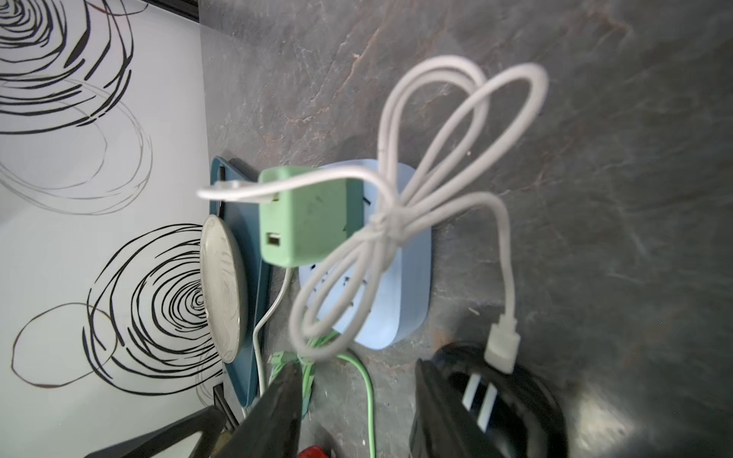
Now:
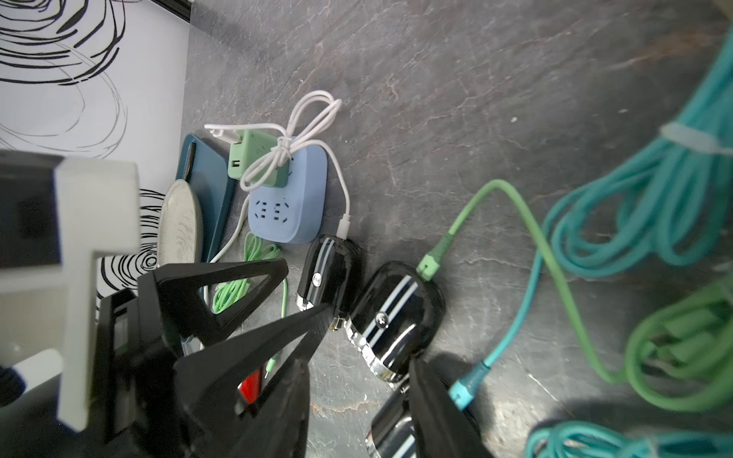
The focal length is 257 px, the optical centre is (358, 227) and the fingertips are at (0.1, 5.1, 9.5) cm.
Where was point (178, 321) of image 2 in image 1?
out of view
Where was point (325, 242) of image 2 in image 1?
[472, 384]
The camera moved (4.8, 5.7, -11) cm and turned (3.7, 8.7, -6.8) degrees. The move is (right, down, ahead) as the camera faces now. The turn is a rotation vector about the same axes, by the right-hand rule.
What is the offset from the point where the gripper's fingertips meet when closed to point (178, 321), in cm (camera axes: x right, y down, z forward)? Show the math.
Match in image 1: out of view, so can't triangulate
Depth by eye ≈ 16.2 cm
Right of the camera ≈ -11.4 cm
Down from the camera ≈ 5.5 cm
Offset = (right, down, depth) − fingertips = (-11.4, 5.5, 16.2) − (0.1, 5.1, 9.5) = (-11.5, 0.4, 6.7) cm
Between the fingers? no
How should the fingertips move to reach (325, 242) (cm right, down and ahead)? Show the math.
Match in image 1: (472, 384)
Lens distortion: small
Corrected for the turn = (472, 384) rotated by (-3.7, -8.7, 6.8) degrees = (412, 409)
Parallax in y = 409 − 242 = 167 px
Pixels from centre = 409 − 227 = 182 px
Depth = (focal length × move down − pixels from centre × move ahead) / parallax = (257 × 5.7 − 182 × (-11)) / 167 = (1464.9 − (-2002)) / 167 = 3466.9 / 167 = 20.8 cm
Right of the camera = (x − centre x) × depth / focal length = (325 − 358) × 20.8 / 257 = -2.7 cm
Down from the camera = (y − centre y) × depth / focal length = (242 − 227) × 20.8 / 257 = 1.2 cm
Offset = (right, down, depth) − fingertips = (-2.7, 1.2, 20.8) − (0.1, 5.1, 9.5) = (-2.8, -3.9, 11.3) cm
Between the fingers? no
